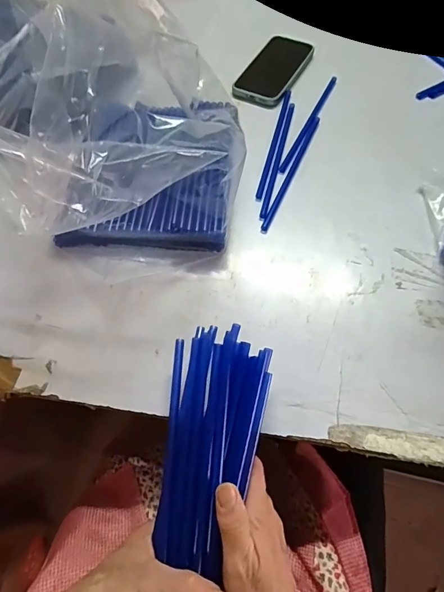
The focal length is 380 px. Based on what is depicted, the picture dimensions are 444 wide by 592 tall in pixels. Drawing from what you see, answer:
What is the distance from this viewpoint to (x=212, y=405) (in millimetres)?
318

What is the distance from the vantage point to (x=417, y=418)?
0.363m

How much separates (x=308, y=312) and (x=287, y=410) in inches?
4.29

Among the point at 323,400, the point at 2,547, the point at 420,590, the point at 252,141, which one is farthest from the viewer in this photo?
the point at 420,590

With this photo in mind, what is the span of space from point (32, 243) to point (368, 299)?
0.401 m

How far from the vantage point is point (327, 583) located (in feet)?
1.261

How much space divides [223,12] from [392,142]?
54.7 cm

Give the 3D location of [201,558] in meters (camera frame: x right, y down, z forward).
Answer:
(-0.015, 0.188, 0.274)

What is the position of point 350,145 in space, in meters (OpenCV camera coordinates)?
(0.182, -0.213, 0.542)

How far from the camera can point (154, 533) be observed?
0.291m

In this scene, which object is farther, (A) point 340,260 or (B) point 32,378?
(A) point 340,260

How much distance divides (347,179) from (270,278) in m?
0.191

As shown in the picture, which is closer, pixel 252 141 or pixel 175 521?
pixel 175 521

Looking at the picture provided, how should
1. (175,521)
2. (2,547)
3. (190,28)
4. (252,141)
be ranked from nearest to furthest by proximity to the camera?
(175,521), (252,141), (2,547), (190,28)

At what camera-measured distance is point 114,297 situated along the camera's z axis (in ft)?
1.422

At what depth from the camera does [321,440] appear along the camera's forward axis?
35.6 centimetres

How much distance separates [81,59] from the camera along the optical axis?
1.407 ft

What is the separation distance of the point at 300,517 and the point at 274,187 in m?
0.401

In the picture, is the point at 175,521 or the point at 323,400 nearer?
the point at 175,521

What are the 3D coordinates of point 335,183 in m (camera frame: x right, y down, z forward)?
(0.151, -0.148, 0.508)

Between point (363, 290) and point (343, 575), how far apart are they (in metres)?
0.296

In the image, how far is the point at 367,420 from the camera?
359 mm

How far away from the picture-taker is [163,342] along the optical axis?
401mm
